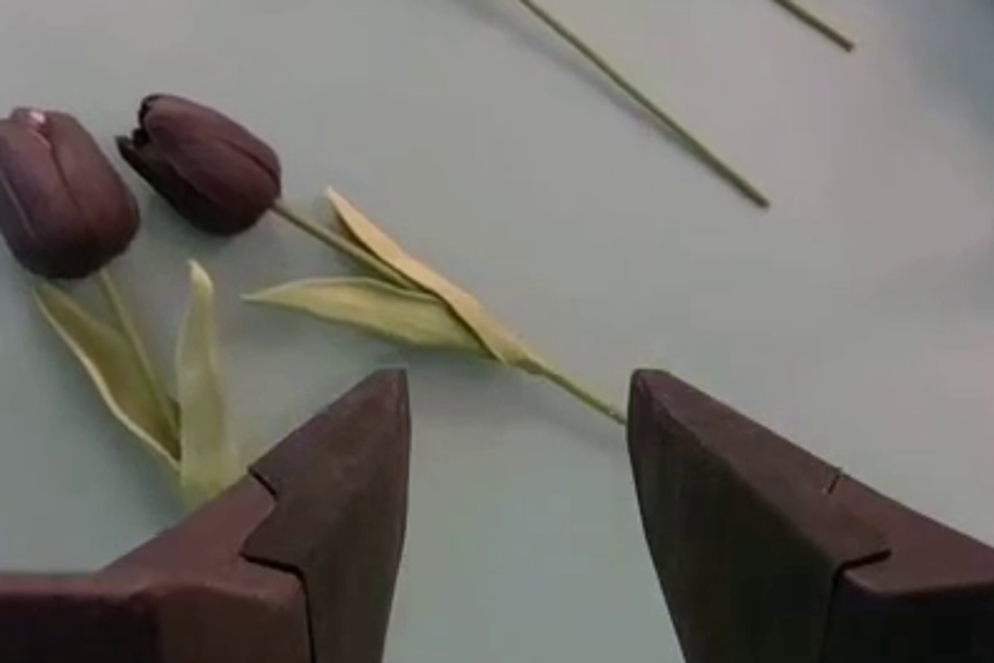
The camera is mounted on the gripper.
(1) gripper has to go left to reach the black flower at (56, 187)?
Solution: yes
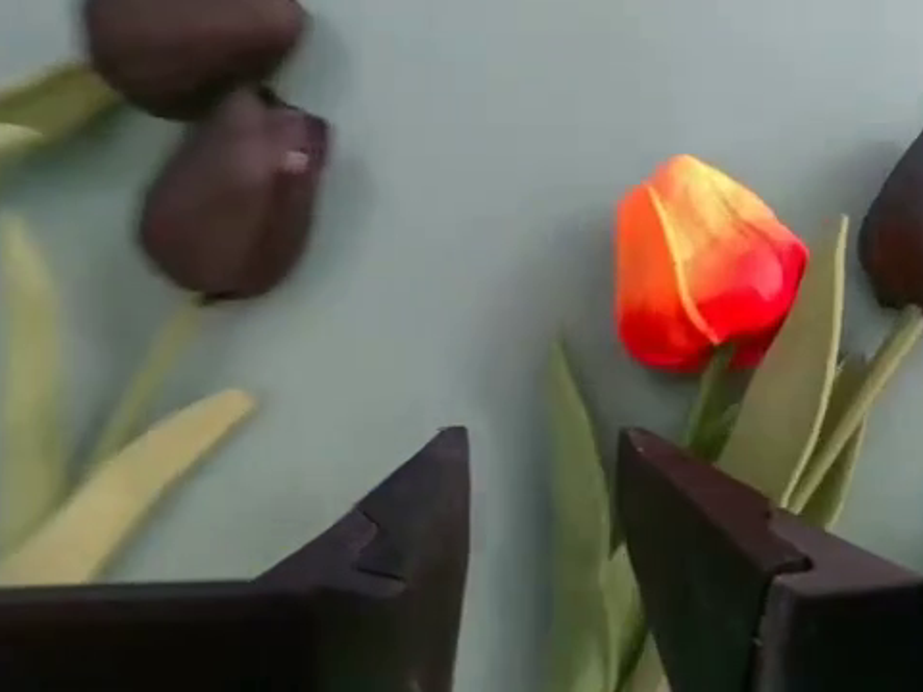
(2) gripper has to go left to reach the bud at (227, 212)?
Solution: yes
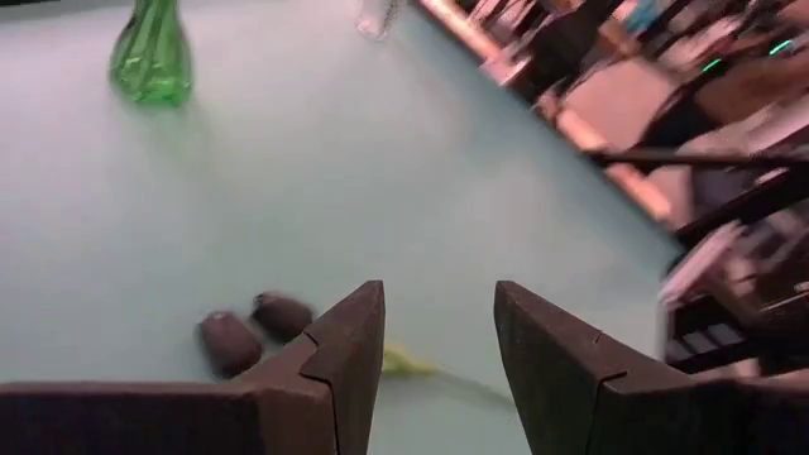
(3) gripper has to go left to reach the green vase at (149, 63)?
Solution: yes
